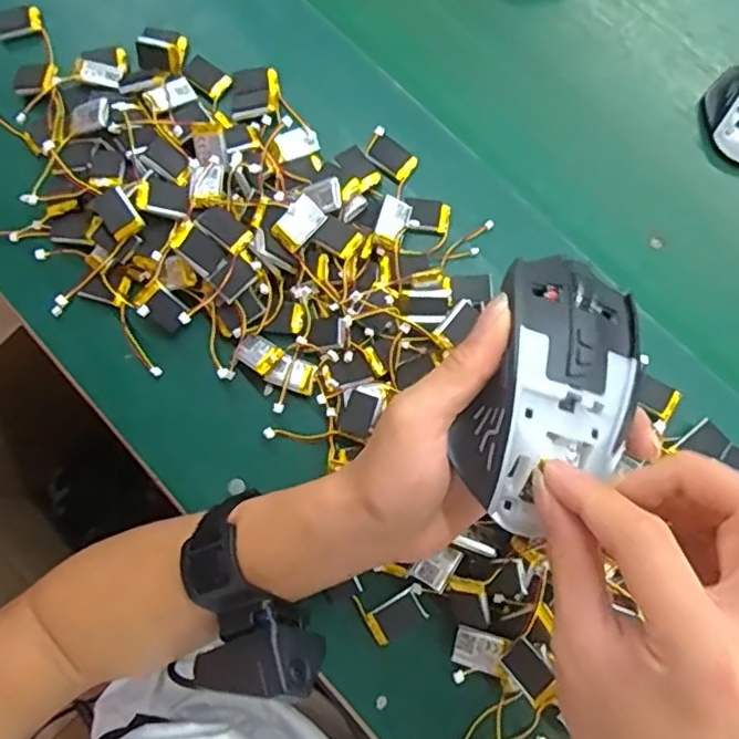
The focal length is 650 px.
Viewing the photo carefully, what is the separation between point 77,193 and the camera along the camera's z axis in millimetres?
428

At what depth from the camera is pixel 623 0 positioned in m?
0.490

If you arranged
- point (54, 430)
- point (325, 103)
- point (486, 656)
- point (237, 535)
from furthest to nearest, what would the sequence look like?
point (54, 430)
point (325, 103)
point (486, 656)
point (237, 535)

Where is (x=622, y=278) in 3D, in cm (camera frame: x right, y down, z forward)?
(16.7, -6.0, 42.8)

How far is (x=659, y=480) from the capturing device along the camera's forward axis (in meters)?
0.227

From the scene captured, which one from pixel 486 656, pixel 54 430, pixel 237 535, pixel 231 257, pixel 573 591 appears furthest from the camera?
pixel 54 430

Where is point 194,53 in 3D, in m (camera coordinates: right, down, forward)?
(-0.128, -0.231, 0.473)

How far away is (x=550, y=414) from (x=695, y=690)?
0.102 metres

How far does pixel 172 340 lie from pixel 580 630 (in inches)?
11.97

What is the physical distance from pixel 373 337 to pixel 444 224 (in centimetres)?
9.3

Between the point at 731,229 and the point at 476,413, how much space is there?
0.957 feet

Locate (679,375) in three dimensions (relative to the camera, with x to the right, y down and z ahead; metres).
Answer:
(0.194, 0.004, 0.406)

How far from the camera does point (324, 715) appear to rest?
0.482m

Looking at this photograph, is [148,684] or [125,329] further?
[148,684]

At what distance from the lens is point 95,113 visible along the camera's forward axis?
0.424 metres

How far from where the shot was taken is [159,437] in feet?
1.345

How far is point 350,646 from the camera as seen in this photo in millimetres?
372

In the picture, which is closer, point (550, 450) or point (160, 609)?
point (550, 450)

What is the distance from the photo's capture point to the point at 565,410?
0.831 feet

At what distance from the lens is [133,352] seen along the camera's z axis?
0.420 m

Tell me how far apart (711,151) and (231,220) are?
0.337 metres

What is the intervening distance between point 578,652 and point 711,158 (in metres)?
0.378

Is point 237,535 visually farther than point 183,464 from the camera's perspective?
No
